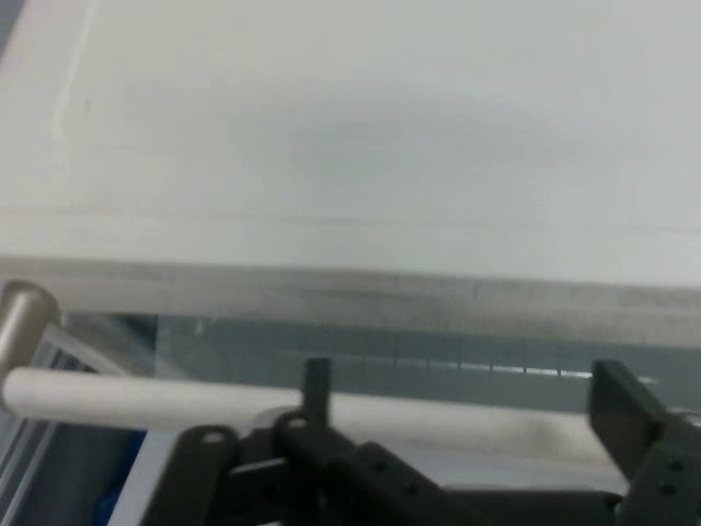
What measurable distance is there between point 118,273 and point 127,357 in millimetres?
110

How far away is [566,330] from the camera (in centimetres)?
25.2

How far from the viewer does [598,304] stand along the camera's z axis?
9.28 inches

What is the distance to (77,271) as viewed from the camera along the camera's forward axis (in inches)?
10.48

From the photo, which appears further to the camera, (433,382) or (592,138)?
(433,382)

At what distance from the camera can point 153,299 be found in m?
0.28

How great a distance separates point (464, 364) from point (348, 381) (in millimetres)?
92

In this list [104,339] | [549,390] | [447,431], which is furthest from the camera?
[549,390]

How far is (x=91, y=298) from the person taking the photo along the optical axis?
0.28 metres

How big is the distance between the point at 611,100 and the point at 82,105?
0.714 feet

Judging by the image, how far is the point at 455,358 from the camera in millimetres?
513

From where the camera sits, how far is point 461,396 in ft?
1.66

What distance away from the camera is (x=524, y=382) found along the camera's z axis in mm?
501

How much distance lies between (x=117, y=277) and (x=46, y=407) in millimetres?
55

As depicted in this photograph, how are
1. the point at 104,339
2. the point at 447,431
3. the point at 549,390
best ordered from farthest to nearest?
the point at 549,390, the point at 104,339, the point at 447,431

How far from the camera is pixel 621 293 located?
0.23 metres

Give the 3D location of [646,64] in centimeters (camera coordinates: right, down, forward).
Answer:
(11.4, -7.7, 25.8)

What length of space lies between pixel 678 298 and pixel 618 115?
0.07m

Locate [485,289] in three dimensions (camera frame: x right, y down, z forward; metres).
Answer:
(0.048, 0.010, 0.238)

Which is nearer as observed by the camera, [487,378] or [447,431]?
[447,431]

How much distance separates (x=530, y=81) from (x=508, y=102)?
0.01 meters

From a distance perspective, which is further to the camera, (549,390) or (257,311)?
(549,390)

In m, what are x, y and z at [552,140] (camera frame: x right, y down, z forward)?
(0.075, -0.046, 0.250)
